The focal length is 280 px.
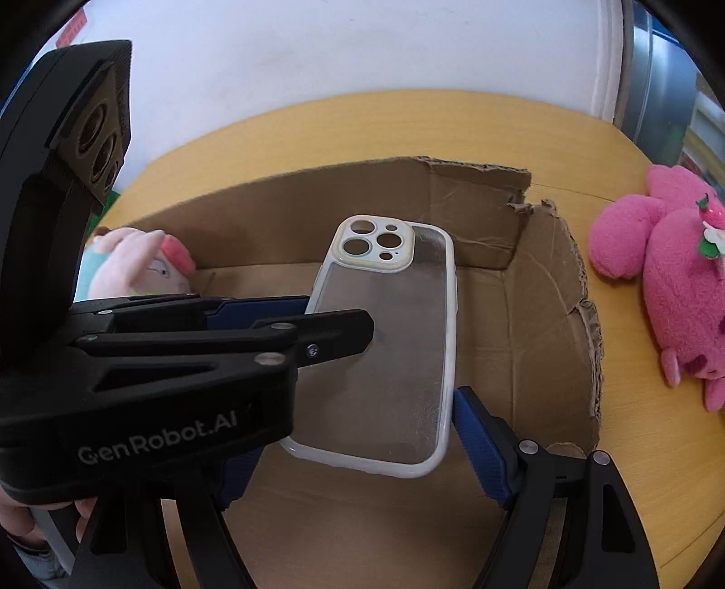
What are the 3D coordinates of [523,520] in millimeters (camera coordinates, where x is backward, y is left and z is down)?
(-44, -38, 48)

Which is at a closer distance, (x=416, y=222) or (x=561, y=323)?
(x=561, y=323)

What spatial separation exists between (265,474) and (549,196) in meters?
0.348

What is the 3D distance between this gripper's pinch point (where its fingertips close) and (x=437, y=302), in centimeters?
6.0

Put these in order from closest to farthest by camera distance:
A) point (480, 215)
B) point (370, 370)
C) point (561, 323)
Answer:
1. point (561, 323)
2. point (370, 370)
3. point (480, 215)

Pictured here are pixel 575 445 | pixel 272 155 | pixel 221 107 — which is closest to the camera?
pixel 575 445

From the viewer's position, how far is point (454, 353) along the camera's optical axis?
0.124m

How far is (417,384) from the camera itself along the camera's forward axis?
125mm

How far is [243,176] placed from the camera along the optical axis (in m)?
0.340

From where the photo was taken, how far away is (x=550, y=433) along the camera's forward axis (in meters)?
0.093

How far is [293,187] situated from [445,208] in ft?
0.329

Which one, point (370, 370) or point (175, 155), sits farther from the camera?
point (175, 155)

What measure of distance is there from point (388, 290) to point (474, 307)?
6.5 cm

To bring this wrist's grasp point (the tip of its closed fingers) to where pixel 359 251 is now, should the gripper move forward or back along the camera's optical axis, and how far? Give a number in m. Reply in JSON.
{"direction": "forward", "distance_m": 0.032}

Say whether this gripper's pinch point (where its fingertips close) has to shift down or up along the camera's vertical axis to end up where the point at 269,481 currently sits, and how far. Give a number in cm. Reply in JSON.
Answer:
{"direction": "down", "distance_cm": 6.6}

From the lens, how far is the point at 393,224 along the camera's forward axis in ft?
0.542

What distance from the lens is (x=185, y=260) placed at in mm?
181

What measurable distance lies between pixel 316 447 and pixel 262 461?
2.54 inches

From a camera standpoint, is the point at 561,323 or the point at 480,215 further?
the point at 480,215

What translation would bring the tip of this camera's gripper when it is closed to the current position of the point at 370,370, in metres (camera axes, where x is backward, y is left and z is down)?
(-0.003, -0.002, -0.010)

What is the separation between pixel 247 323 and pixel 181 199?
394 mm

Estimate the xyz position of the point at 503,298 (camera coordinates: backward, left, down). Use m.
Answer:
(-0.173, -0.096, -0.011)

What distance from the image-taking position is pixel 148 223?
204mm

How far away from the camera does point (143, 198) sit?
43.7cm

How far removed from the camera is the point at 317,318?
0.101 meters

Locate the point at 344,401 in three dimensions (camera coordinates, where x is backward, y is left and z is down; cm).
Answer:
(-12.5, 0.9, 4.0)

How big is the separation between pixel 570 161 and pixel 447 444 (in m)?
0.389
